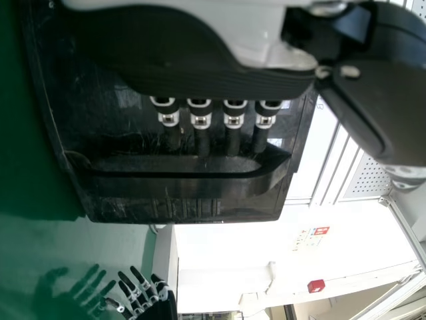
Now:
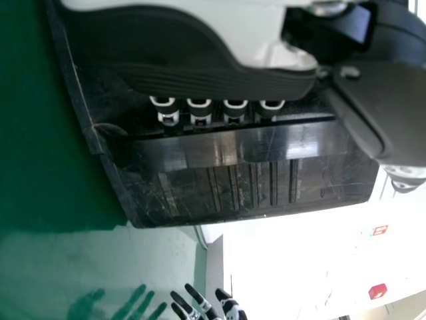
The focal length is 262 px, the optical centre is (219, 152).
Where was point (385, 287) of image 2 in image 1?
[323, 283]
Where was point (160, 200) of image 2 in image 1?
[112, 205]
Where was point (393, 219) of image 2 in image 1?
[334, 222]
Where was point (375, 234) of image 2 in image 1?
[316, 234]
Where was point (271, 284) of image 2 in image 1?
[215, 269]
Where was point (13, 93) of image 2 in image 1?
[7, 131]
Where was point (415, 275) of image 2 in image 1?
[353, 275]
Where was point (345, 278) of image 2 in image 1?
[286, 270]
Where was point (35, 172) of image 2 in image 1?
[22, 186]
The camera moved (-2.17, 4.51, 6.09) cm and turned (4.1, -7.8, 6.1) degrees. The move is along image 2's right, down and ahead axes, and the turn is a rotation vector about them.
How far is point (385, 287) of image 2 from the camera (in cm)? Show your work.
Match in image 1: (323, 283)
Lens distortion: too large to triangulate
Estimated depth ≈ 96.6 cm
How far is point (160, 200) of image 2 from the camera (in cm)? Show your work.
Match in image 1: (112, 205)
Lens distortion: too large to triangulate
Estimated depth ≈ 21.5 cm
